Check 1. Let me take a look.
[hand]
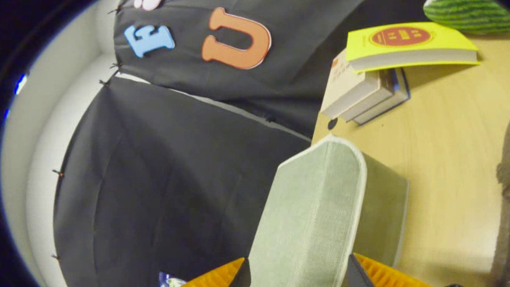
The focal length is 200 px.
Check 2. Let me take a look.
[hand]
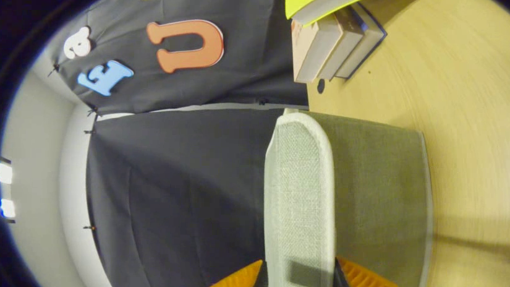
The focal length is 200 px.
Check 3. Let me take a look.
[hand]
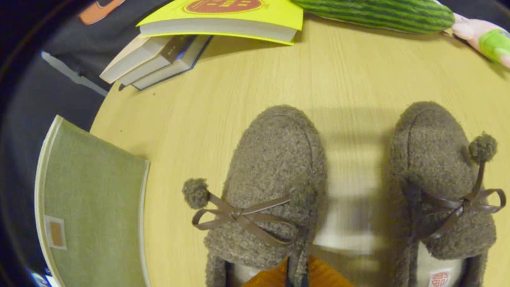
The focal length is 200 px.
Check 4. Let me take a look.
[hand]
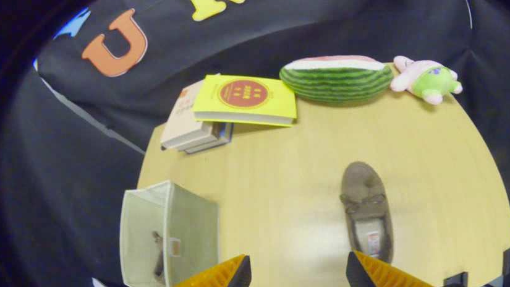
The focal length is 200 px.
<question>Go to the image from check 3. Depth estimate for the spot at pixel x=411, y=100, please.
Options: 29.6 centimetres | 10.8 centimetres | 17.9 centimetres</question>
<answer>17.9 centimetres</answer>
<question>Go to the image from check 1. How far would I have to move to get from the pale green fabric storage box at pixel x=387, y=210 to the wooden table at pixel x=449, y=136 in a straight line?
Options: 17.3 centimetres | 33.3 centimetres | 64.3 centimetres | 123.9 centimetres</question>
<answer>17.3 centimetres</answer>
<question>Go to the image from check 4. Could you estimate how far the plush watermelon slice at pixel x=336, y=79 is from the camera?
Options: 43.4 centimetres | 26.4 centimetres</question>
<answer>43.4 centimetres</answer>
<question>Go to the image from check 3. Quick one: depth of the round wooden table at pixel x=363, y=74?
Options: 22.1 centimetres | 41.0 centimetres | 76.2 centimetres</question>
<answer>22.1 centimetres</answer>
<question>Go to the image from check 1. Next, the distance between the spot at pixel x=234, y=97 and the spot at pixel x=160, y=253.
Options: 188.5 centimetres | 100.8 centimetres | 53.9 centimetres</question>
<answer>100.8 centimetres</answer>
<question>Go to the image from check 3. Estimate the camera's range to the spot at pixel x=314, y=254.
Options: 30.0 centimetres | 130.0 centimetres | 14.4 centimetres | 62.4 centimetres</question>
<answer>14.4 centimetres</answer>
